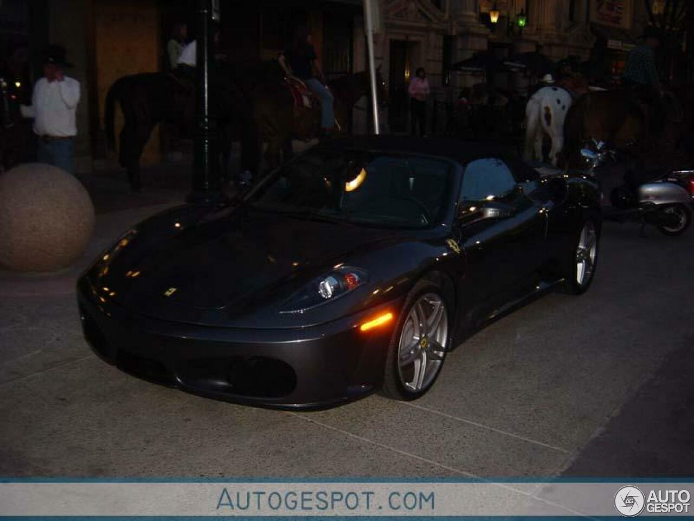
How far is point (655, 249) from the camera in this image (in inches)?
415

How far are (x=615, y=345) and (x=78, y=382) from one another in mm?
3857

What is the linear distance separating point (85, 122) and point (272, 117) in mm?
3503

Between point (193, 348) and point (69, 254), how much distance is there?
3.94 meters

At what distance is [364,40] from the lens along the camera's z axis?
77.7 feet

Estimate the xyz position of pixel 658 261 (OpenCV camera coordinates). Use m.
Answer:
(3.43, 0.01, 9.77)

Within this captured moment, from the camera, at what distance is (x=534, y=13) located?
3538cm

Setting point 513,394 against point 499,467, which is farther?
point 513,394

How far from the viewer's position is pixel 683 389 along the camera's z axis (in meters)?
5.73

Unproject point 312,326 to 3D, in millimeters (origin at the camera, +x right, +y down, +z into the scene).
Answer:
(-178, 338, 4512)

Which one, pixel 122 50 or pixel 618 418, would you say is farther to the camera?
pixel 122 50

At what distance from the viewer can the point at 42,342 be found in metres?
6.17

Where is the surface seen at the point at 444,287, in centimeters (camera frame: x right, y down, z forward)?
(61, 17, 550)

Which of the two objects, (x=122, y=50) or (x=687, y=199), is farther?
(x=122, y=50)

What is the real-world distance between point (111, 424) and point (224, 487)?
3.17 ft

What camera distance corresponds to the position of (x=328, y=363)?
454 centimetres

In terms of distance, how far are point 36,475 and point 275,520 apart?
3.97 ft

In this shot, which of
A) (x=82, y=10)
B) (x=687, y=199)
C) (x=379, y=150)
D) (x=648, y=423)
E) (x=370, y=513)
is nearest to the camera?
(x=370, y=513)

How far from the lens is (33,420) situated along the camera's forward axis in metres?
4.85

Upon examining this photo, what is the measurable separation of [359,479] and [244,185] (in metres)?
2.94

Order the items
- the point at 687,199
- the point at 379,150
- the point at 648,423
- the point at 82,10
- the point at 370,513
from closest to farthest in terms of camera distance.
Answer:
1. the point at 370,513
2. the point at 648,423
3. the point at 379,150
4. the point at 687,199
5. the point at 82,10

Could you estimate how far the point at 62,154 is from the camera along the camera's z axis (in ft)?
35.0

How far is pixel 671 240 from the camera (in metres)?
11.1
